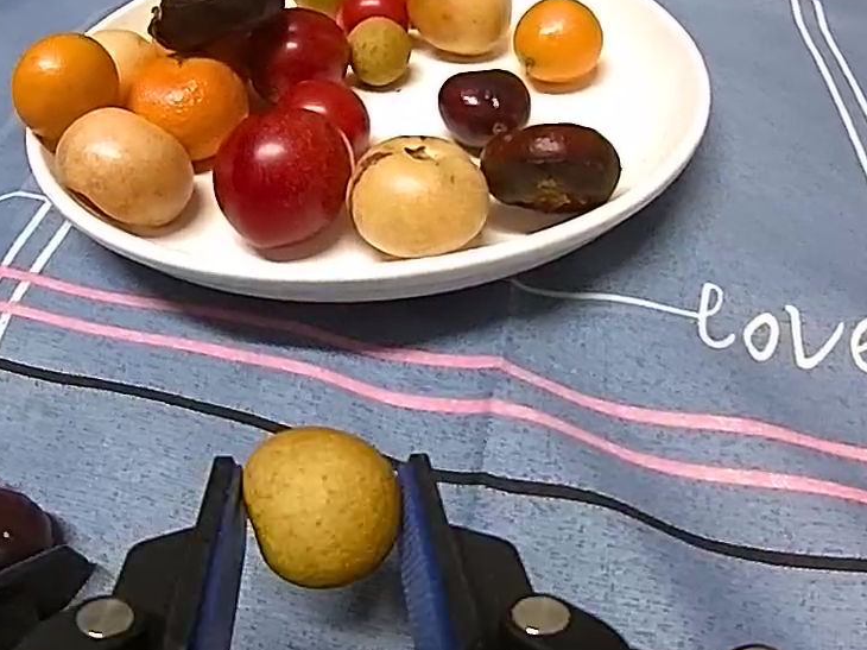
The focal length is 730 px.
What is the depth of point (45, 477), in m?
0.187
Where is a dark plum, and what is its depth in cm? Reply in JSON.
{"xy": [483, 105], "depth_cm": 23.6}
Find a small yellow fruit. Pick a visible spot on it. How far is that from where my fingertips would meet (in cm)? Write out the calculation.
Where the fingertips would meet: pixel (332, 494), depth ≈ 12.9 cm
Small yellow fruit: pixel (318, 491), depth ≈ 10.7 cm
Ahead = object depth - fingertip depth = 10.7 - 12.9 = -2.2 cm
Right of the fingertips ≈ -0.2 cm
Down from the fingertips ≈ -0.7 cm
Total distance = sqrt(ahead^2 + right^2 + down^2) = sqrt((-2.2)^2 + (-0.2)^2 + (-0.7)^2) = 2.3 cm
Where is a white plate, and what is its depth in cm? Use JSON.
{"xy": [647, 99], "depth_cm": 24.4}
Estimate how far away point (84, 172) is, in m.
0.211
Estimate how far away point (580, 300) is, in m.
0.204
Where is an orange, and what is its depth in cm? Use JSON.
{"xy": [61, 77], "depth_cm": 22.6}
